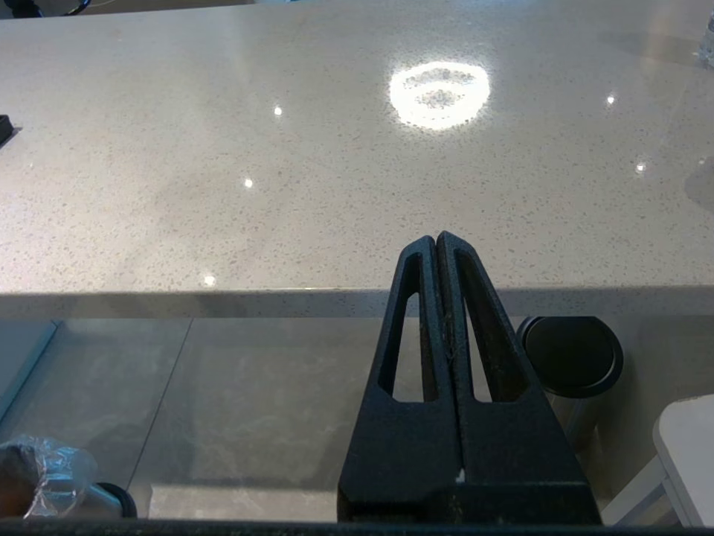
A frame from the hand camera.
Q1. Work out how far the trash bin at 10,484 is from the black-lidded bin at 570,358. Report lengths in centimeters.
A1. Approximately 108.1cm.

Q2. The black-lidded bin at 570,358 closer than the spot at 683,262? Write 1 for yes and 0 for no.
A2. 0

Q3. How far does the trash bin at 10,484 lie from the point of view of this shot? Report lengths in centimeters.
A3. Approximately 95.0cm.

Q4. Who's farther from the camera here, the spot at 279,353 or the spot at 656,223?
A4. The spot at 279,353.

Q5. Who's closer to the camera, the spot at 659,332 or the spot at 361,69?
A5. The spot at 361,69.

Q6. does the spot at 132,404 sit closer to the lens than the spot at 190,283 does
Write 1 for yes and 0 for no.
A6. 0

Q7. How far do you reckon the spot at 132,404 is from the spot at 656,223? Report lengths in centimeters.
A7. Approximately 128.0cm.

